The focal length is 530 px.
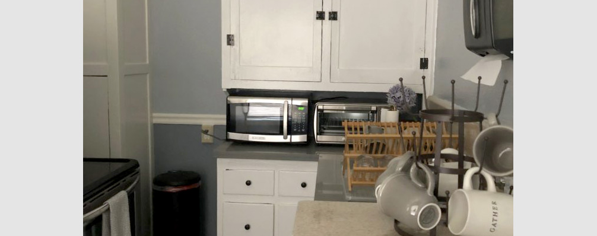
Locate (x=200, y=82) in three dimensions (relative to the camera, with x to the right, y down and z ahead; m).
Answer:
(-0.58, -0.21, 3.13)

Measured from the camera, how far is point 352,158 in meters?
1.82

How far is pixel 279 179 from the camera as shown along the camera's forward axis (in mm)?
2701

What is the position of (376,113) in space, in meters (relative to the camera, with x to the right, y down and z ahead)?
(0.40, -0.02, 2.73)

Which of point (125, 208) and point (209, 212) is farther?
point (209, 212)

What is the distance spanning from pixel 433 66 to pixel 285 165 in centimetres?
92

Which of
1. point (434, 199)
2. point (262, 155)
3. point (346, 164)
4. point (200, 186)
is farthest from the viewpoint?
point (200, 186)

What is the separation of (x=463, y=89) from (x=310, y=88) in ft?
3.38

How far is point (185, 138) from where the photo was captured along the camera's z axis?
10.5 feet

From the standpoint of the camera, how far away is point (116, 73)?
2.67m

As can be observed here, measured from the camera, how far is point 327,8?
2.76 metres

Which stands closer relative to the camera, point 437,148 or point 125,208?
point 437,148

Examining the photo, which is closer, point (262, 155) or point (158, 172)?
point (262, 155)

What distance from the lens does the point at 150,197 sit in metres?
3.14

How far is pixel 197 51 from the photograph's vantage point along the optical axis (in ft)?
10.2

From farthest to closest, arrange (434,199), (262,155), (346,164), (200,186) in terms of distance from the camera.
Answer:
1. (200,186)
2. (262,155)
3. (346,164)
4. (434,199)

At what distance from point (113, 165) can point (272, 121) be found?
0.93 meters

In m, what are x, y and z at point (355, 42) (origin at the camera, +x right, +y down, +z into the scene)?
(0.30, -0.40, 2.78)

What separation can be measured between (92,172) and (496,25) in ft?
4.93

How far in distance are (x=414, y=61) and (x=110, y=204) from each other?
1654 mm

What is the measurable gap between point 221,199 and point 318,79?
813 millimetres

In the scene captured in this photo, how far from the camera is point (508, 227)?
96 cm

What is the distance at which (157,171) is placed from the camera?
323 cm
